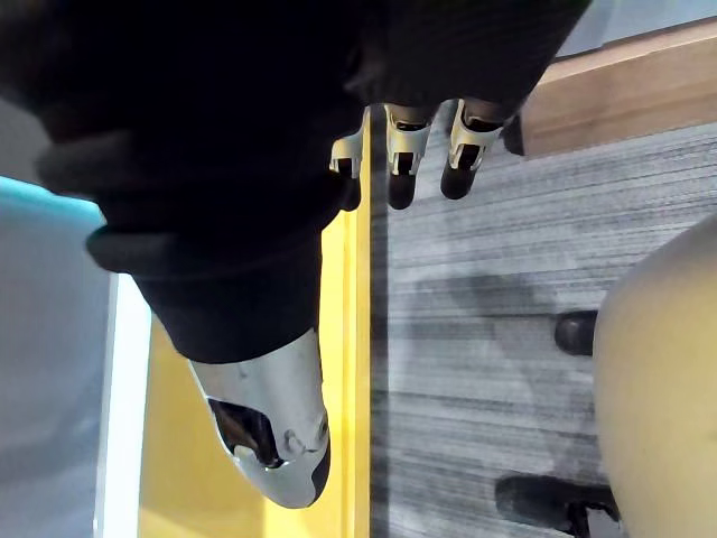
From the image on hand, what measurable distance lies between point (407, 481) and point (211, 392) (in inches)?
24.04

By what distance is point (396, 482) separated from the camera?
2.024 ft

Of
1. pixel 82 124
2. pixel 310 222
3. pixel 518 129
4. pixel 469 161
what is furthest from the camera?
pixel 518 129

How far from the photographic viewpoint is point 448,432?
0.587 metres

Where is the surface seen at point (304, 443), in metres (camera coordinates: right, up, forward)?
(-0.017, -0.059, 0.123)

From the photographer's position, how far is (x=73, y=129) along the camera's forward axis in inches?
2.66

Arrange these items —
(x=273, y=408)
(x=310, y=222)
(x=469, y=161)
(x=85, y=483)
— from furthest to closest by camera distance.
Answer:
1. (x=85, y=483)
2. (x=469, y=161)
3. (x=273, y=408)
4. (x=310, y=222)

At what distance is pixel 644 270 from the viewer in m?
0.137

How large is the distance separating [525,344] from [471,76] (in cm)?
54.5

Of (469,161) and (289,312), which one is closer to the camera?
(289,312)

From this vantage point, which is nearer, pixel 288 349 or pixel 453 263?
pixel 288 349

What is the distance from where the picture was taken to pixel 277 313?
98mm

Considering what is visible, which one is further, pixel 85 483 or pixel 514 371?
pixel 85 483

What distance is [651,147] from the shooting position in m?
0.507

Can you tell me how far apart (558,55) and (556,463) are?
537mm

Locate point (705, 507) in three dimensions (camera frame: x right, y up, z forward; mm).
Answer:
(95, -61, 88)

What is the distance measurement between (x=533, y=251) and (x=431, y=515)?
18.77 inches

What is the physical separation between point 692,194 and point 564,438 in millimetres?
396

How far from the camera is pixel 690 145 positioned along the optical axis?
1.591 feet

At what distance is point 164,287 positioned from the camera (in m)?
0.088

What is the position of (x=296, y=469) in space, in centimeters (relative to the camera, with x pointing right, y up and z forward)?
(-2.0, -7.0, 12.6)

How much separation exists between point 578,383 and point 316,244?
0.567m

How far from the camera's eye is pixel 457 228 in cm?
62.8
